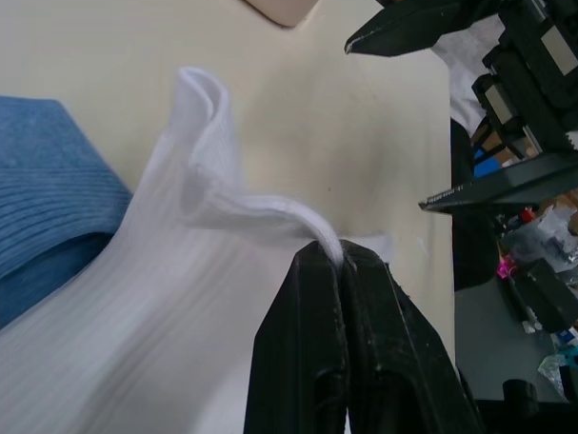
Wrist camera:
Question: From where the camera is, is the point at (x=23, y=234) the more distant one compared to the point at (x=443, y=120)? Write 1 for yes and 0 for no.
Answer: 0

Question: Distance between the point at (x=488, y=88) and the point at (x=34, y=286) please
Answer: Close to 19.5 cm.

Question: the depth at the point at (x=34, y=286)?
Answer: The point at (x=34, y=286) sits about 11.9 cm away.

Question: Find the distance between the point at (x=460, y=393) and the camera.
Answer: Around 5.6 cm.

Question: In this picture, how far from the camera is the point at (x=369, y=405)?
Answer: About 5.8 cm.

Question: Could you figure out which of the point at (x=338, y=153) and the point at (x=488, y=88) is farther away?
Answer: The point at (x=338, y=153) is deeper.

